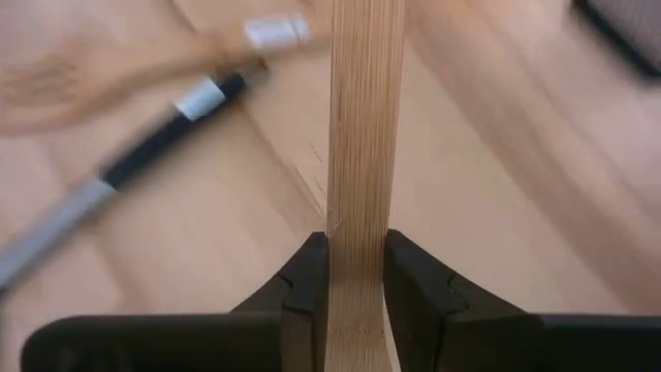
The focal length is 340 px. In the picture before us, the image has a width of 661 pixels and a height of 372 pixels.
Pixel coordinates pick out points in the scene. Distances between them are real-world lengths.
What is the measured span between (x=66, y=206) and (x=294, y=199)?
0.479ft

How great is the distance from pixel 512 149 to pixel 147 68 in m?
0.244

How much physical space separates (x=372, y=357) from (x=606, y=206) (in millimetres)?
179

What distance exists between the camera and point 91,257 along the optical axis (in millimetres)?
223

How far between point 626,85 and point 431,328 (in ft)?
0.750

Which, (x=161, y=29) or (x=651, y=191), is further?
(x=161, y=29)

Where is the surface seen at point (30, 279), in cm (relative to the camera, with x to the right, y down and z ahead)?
(-20.2, 6.2, 22.5)

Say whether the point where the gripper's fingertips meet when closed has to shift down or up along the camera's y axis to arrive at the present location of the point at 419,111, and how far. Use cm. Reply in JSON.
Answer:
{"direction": "up", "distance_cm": 6.7}

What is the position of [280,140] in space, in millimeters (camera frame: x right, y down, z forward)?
(-31, -31, 220)

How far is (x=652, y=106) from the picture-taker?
19.9 centimetres

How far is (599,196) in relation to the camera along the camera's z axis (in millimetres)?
196

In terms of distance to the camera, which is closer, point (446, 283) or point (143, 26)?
point (446, 283)

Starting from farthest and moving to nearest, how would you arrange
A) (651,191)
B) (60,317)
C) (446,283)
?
(60,317), (651,191), (446,283)

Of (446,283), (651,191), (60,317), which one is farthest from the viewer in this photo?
(60,317)

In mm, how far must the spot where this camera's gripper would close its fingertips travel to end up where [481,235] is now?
123

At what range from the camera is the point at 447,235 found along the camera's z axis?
0.664ft

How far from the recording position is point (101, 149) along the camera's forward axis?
0.231 meters

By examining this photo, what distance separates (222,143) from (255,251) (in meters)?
0.075

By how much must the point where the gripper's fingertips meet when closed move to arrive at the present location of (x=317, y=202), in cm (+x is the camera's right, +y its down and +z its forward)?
(-1.7, -0.9, 10.3)

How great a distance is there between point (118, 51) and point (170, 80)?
42mm

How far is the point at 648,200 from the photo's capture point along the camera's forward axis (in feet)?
0.634

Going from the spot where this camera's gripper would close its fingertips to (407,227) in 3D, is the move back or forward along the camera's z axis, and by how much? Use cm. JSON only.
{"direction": "forward", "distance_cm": 9.6}

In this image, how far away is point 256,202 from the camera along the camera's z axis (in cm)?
21.7

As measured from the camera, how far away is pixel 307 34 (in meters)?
0.216

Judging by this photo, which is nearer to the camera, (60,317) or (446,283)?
(446,283)

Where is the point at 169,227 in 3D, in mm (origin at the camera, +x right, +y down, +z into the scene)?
(-104, 26, 220)

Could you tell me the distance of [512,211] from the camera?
200 millimetres
